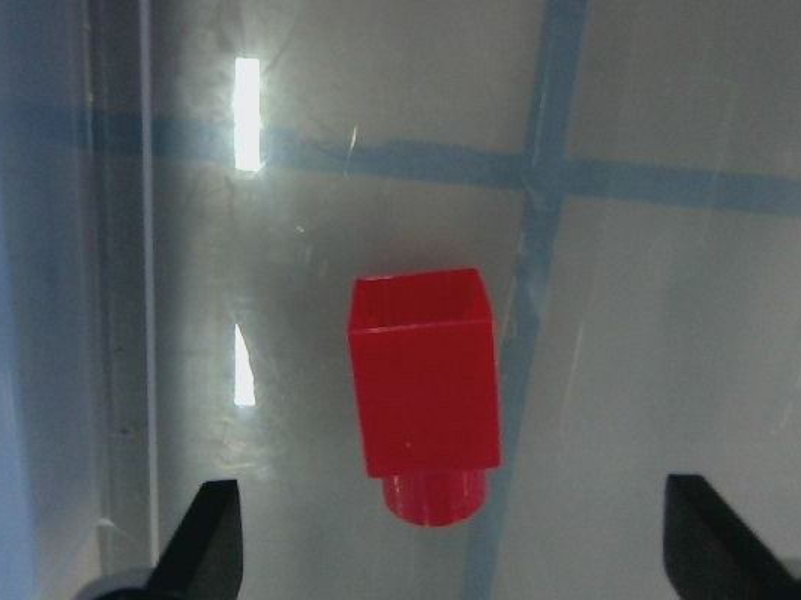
**Does the hand have to go higher or lower in its camera image to point at the red block at column 423, row 398?**
up

**How far is the red block at column 423, row 398 displaced sideways from the gripper fingers?**
left 0.6 centimetres

**Camera distance of the red block at column 423, row 398?**
14.7 centimetres

